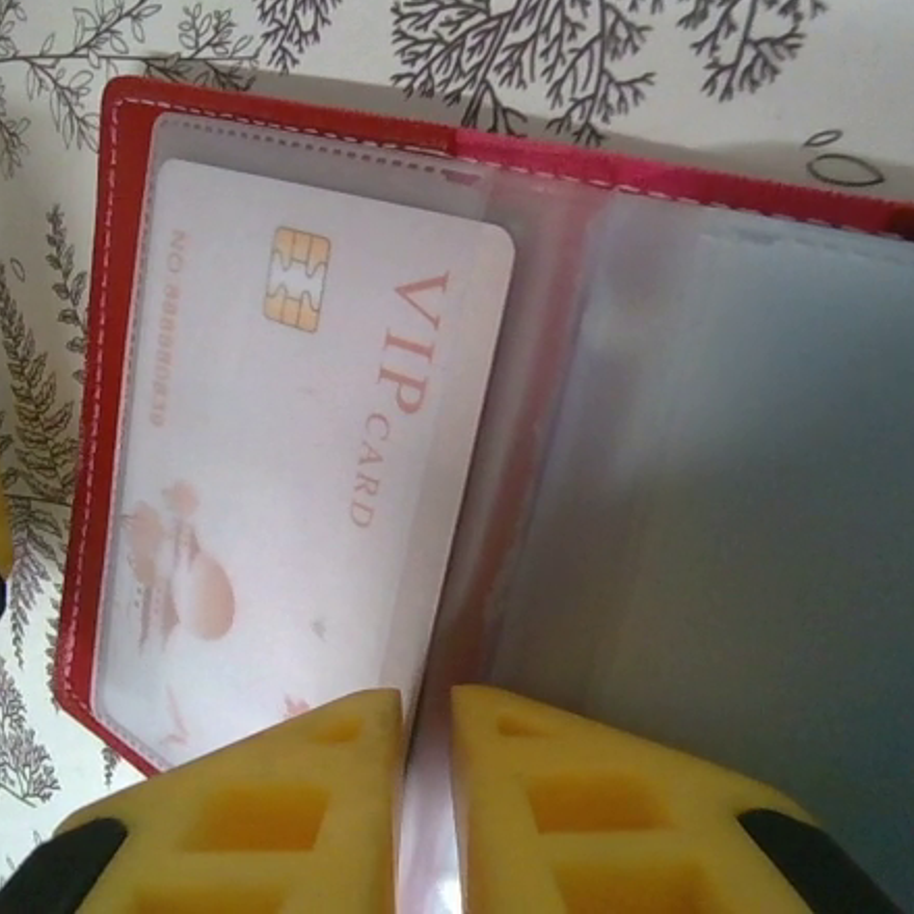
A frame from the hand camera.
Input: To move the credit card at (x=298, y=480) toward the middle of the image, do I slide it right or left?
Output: right
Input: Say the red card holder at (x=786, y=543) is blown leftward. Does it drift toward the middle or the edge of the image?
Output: the middle
